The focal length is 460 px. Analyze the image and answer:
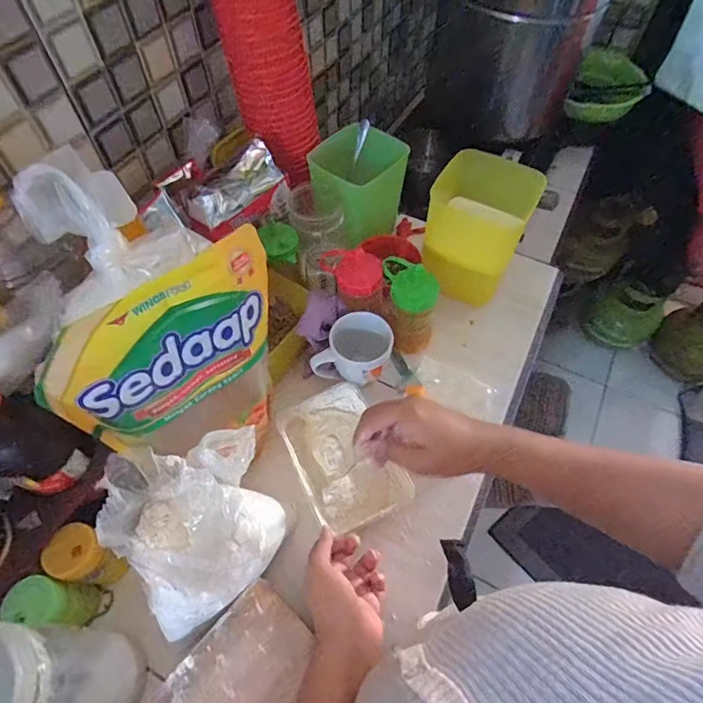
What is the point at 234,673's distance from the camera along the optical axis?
0.410 m

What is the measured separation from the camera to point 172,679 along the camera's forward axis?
15.95 inches

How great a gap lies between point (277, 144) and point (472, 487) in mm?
518

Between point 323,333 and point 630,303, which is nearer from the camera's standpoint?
point 323,333

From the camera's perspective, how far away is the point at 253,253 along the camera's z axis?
39.7 centimetres

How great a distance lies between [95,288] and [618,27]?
136.5 cm

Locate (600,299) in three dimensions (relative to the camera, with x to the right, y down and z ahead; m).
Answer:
(0.852, -0.179, 1.576)

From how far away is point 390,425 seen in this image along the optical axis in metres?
0.413

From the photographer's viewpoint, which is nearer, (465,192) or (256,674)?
(256,674)

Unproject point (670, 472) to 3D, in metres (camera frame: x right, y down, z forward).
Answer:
(0.272, 0.103, 0.393)

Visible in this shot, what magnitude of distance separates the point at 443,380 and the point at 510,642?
35.9 cm

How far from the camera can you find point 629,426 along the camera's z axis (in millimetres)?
1660

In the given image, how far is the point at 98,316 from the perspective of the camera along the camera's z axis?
333 millimetres

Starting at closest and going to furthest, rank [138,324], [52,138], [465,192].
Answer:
1. [138,324]
2. [52,138]
3. [465,192]

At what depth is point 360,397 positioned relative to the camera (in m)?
0.590

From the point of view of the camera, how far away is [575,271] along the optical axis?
1.541 meters

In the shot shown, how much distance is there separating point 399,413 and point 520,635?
7.49 inches

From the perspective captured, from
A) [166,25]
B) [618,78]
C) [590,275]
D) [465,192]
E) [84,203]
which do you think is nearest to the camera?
[84,203]

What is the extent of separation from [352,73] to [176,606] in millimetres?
1003

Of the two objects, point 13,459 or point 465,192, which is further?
point 465,192

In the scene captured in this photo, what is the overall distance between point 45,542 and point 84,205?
318mm

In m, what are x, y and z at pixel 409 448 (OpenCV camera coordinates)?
(0.051, 0.086, 0.412)

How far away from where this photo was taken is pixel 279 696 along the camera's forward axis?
0.401 meters
